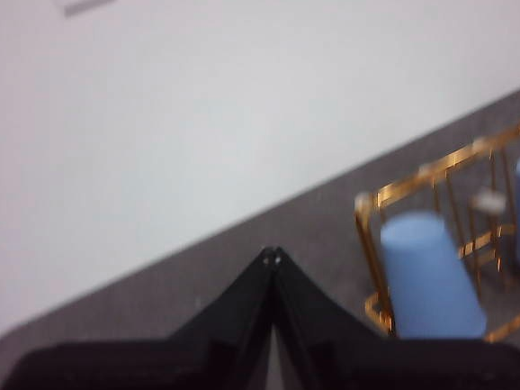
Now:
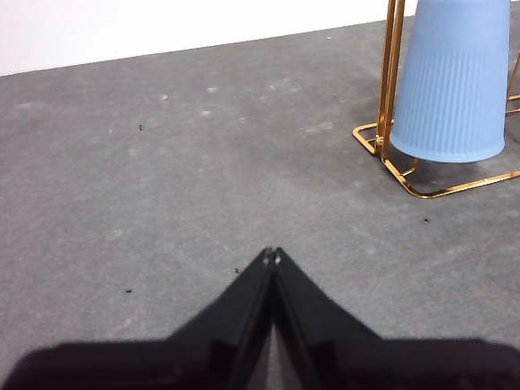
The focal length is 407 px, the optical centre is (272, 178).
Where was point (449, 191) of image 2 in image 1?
hidden
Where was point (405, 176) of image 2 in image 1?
hidden
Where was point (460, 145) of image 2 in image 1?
hidden
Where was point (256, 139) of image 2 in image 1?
hidden
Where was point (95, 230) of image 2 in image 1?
out of view
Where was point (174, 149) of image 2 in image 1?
hidden
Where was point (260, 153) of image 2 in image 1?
hidden
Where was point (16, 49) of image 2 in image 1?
[65, 284]
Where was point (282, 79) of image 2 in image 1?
hidden
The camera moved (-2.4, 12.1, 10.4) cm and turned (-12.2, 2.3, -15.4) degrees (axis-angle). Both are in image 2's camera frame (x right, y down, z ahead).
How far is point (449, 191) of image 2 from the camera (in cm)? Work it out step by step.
In image 1: hidden, so can't triangulate
Depth by eye ≈ 33.3 cm
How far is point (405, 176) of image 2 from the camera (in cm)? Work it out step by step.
In image 1: hidden, so can't triangulate
Depth by eye ≈ 35.3 cm
